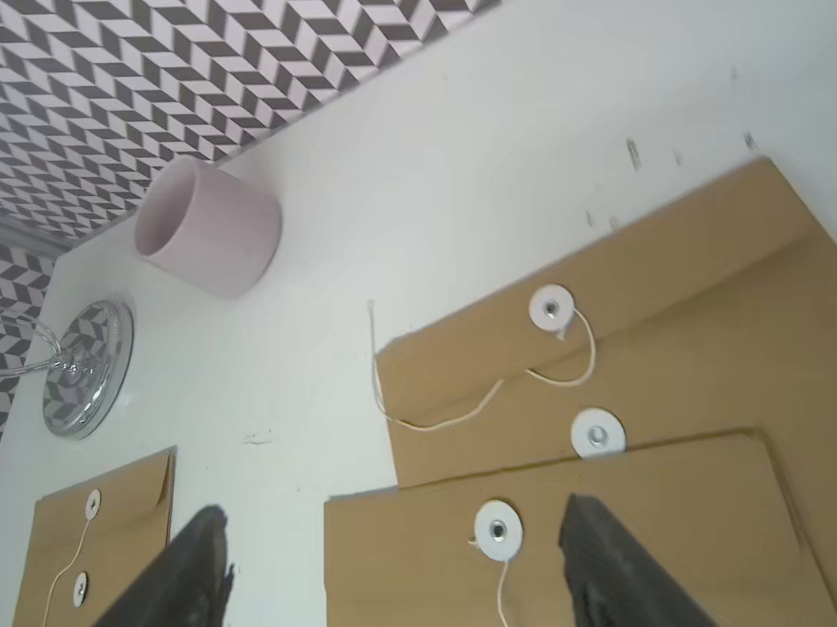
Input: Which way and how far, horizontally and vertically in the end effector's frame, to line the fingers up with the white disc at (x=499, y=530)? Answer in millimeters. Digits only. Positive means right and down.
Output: +63, +133
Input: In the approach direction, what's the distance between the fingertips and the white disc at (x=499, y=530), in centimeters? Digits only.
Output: 9.1
